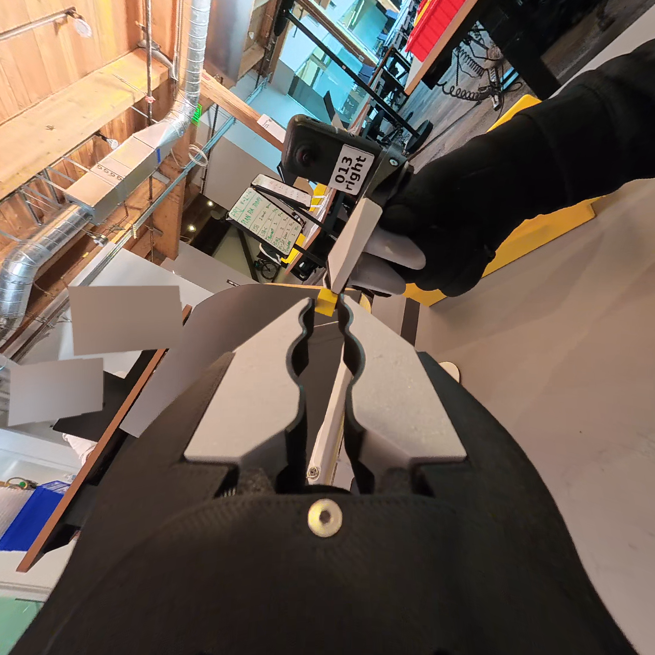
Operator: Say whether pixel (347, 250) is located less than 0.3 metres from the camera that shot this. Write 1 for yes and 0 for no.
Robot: 1
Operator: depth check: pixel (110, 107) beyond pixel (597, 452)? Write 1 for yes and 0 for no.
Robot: 1
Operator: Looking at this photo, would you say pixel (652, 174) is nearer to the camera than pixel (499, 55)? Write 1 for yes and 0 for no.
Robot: 1
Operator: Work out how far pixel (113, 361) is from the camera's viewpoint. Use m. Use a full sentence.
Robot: Looking through the camera, pixel (113, 361) is about 3.69 metres away.
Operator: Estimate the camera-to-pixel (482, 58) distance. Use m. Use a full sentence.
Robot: The camera is separated from pixel (482, 58) by 2.42 metres.
